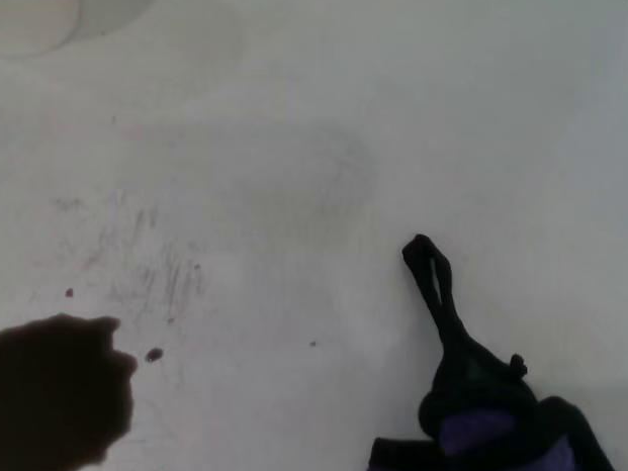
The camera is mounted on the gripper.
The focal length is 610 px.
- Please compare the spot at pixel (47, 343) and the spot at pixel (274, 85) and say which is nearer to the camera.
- The spot at pixel (47, 343)
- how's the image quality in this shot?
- it's a bit soft and grainy, with dull, greyish lighting.
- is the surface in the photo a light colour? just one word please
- yes
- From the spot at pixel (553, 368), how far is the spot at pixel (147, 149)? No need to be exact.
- 196 millimeters
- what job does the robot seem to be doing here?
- probably wiping up a spill
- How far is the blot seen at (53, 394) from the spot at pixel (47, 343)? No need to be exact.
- 20 millimeters
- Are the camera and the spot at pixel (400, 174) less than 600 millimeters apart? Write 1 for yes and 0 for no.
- 1
